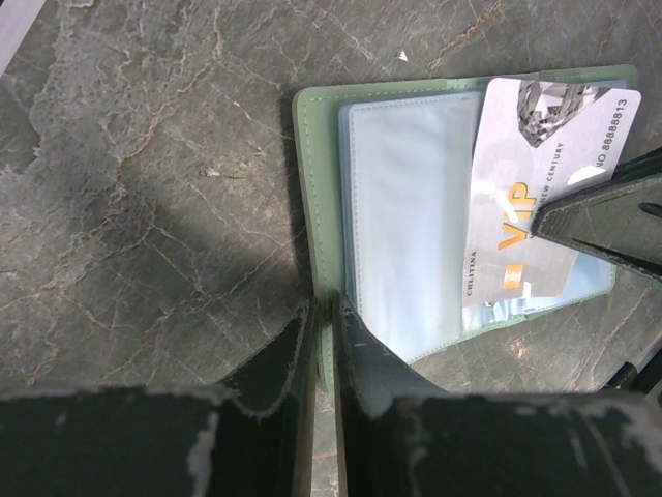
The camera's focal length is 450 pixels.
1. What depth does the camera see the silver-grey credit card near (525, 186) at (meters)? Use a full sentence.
In this image, the depth of the silver-grey credit card near (525, 186) is roughly 0.168 meters.
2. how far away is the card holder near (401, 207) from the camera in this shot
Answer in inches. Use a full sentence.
The depth of the card holder near (401, 207) is 5.9 inches.
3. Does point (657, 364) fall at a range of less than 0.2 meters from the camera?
no
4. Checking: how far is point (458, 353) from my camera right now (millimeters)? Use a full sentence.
The camera is separated from point (458, 353) by 192 millimeters.
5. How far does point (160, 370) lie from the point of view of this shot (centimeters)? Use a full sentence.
The distance from the camera to point (160, 370) is 13.5 centimeters.
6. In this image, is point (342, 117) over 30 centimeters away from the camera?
no
